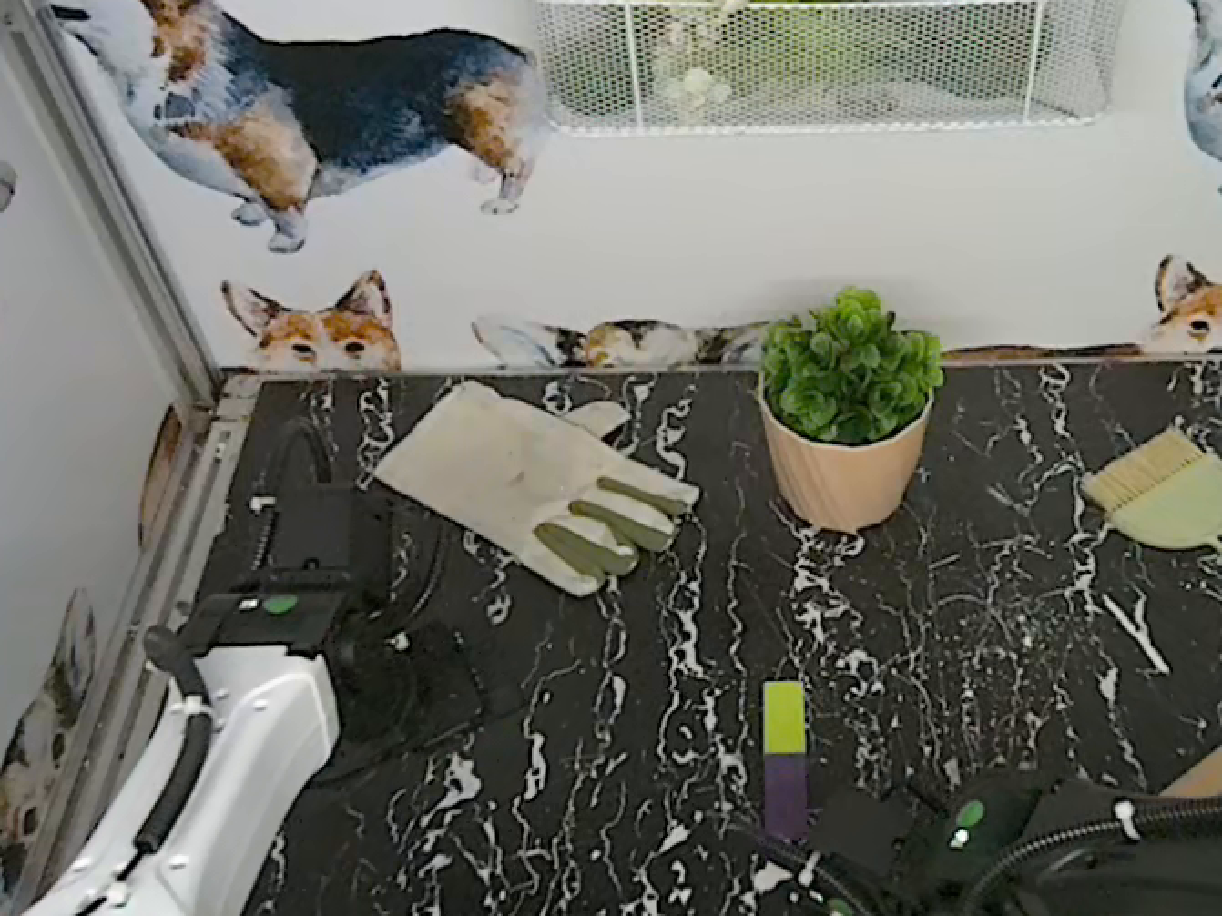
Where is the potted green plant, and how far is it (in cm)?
(847, 392), 103.6 cm
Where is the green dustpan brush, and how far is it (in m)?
(1179, 494), 1.145 m
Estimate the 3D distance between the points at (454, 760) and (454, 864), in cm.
8.0
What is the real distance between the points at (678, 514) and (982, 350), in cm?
34.3
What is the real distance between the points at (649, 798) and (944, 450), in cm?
40.5
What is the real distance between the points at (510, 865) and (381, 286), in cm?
53.8
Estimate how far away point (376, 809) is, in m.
0.960
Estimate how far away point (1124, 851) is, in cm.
58.4
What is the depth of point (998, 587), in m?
1.090
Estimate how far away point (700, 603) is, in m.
1.077
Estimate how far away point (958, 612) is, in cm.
107.4
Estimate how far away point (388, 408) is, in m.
1.224
